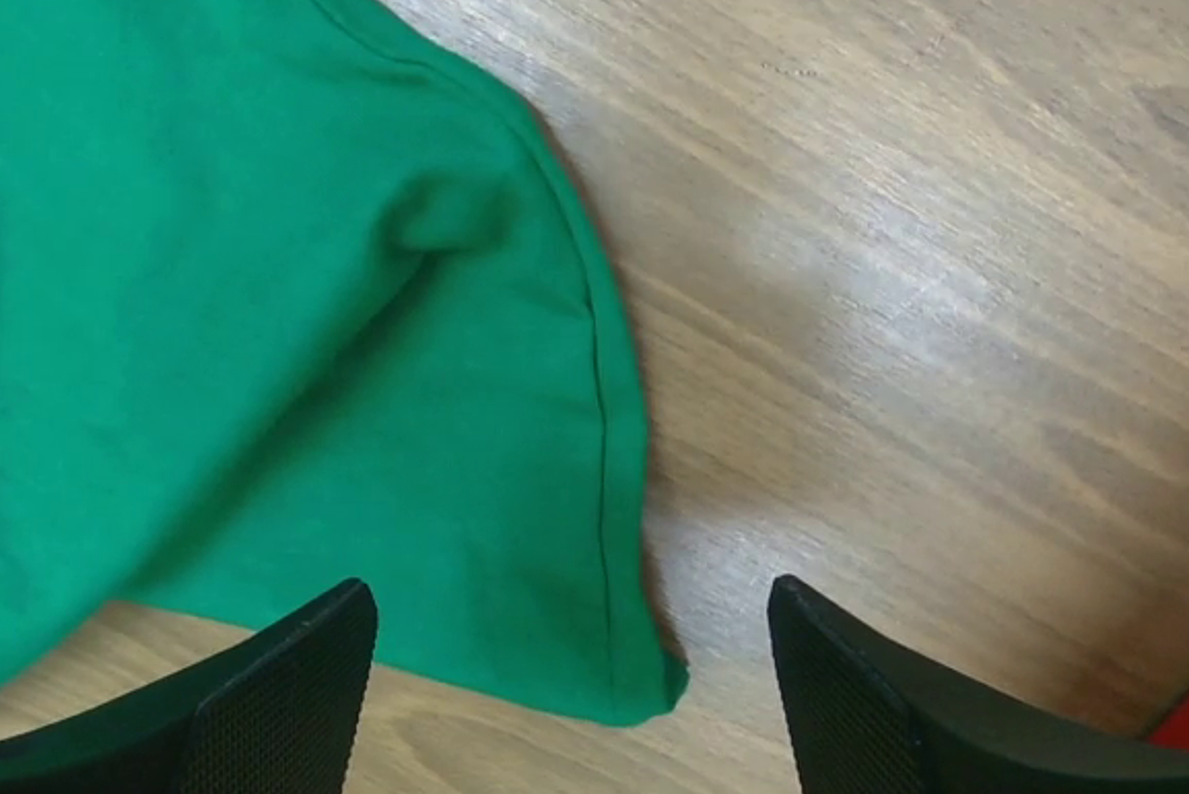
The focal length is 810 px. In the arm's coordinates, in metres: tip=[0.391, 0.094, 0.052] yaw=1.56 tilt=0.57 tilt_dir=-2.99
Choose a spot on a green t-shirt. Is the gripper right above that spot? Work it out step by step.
Green t-shirt: pixel (279, 320)
Where the gripper would land: (585, 536)
Error right in the picture ≈ -0.061 m
Error up in the picture ≈ 0.047 m
Picture right, in the arm's axes = (cos(yaw), sin(yaw)) = (cos(1.56), sin(1.56)) = (0.011, 1.000)
Picture up, in the arm's axes = (-sin(yaw), cos(yaw)) = (-1.000, 0.011)
Move = error right * picture right + error up * picture up = -0.061 * (0.011, 1.000) + 0.047 * (-1.000, 0.011) = (-0.048, -0.060) m
New position = tip + move = (0.391, 0.094) + (-0.048, -0.060) = (0.343, 0.034) m
Length of the move = sqrt((-0.048)^2 + (-0.060)^2) = 0.077 m
Lined up (within 0.02 m)? 0.077 >= 0.02, so no
